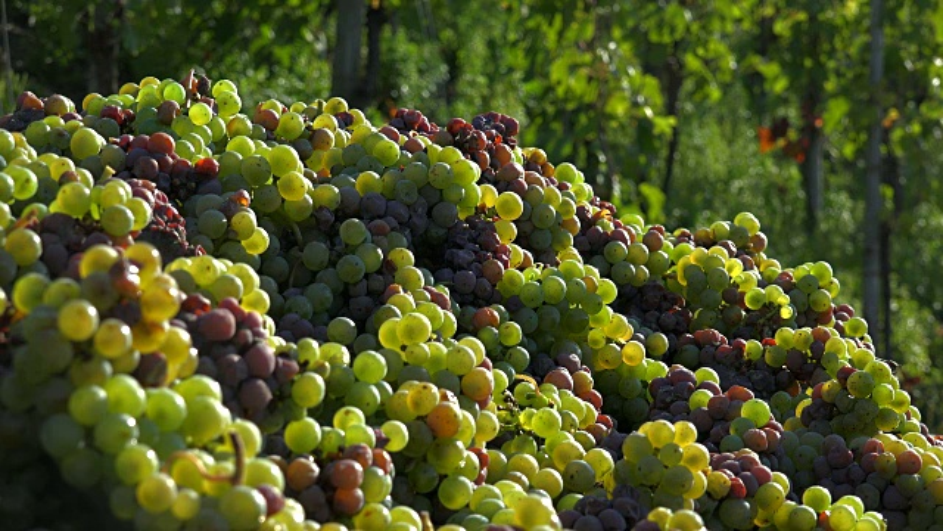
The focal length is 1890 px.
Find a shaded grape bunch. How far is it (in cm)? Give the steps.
Pixel: (239, 359)
Edges: (193, 295), (283, 419)
Size in pixels = sqrt((283 - 193)^2 + (419 - 295)^2) = 153 px
Actual size: about 7.5 cm
Distance from the camera = focal length * actual size / size in pixels = 1890 * 7.5 / 153 = 92.6 cm
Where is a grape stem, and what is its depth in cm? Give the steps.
Pixel: (217, 477)
Edges: (164, 465), (245, 462)
Size in pixels = sqrt((245 - 164)^2 + (465 - 462)^2) = 81 px
Actual size: about 3.6 cm
Distance from the camera = focal length * actual size / size in pixels = 1890 * 3.6 / 81 = 84.0 cm
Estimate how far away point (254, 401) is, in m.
0.919
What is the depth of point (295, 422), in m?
0.941
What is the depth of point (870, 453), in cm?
116.0
